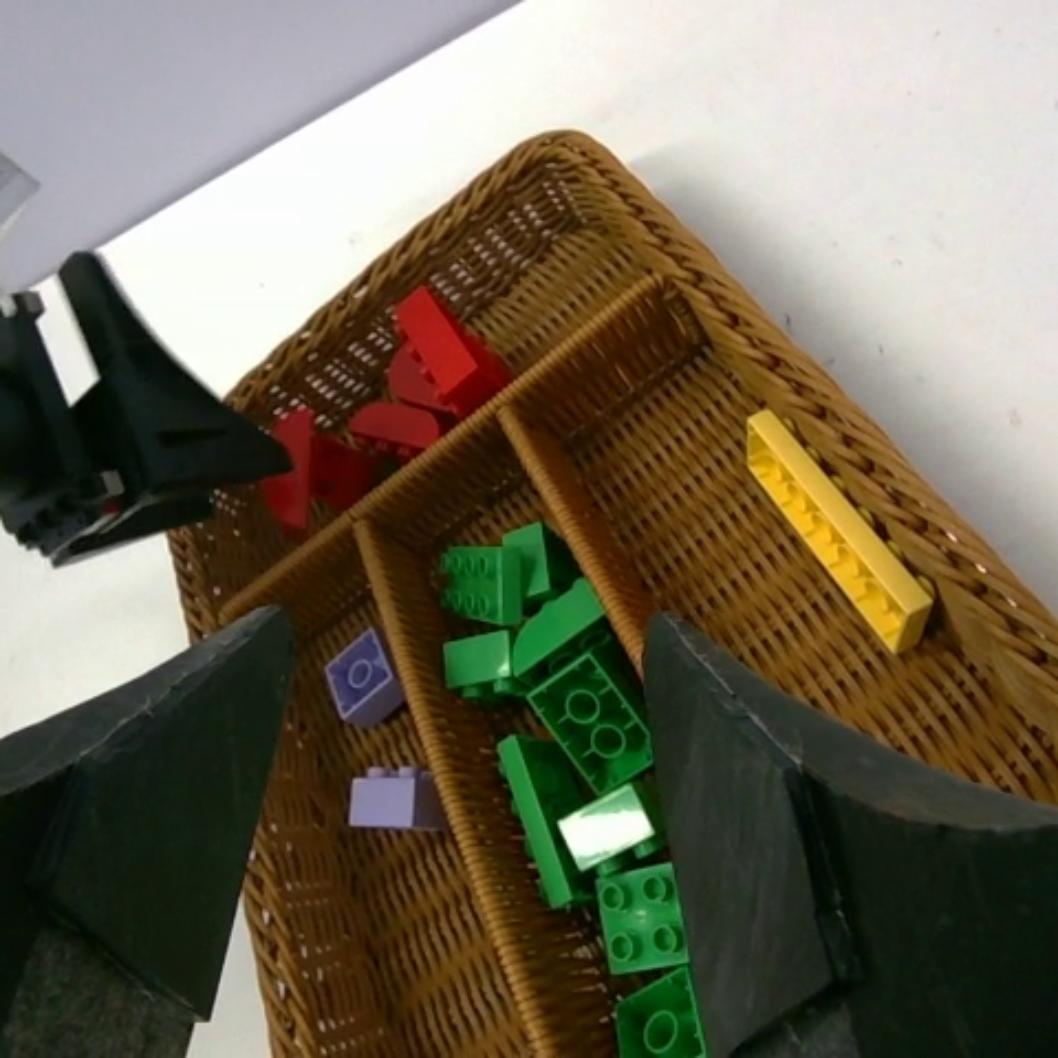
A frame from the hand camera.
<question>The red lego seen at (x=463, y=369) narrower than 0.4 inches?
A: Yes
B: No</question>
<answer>B</answer>
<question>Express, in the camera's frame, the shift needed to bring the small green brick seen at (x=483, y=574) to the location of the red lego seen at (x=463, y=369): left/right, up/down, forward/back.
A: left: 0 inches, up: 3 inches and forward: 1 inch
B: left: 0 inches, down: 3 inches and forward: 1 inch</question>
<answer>A</answer>
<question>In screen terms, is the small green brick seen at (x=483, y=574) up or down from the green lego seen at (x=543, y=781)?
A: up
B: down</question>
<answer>A</answer>
